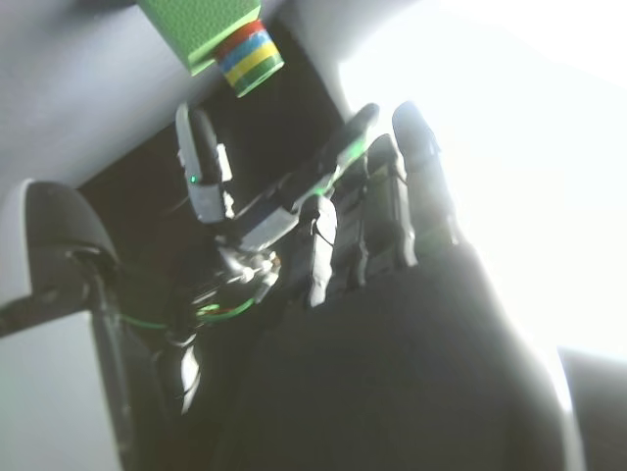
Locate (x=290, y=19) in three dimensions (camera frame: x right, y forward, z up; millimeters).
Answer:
(-75, 537, 387)

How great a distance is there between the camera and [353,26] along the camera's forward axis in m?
0.48

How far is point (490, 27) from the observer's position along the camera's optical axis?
0.38 metres

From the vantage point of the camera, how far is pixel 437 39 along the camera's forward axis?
421 mm

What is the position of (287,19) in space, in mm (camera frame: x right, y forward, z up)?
(-81, 542, 391)

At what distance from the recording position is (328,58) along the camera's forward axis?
21.37 inches

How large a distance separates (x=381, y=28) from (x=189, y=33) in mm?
347

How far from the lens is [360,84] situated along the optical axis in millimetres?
541

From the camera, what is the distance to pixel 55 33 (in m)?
0.20

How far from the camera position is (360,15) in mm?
455

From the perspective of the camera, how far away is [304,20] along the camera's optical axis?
0.52 metres

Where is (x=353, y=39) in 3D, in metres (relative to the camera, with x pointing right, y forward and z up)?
(0.027, 0.491, 0.322)

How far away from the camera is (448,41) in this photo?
0.42m

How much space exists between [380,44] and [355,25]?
4.8cm
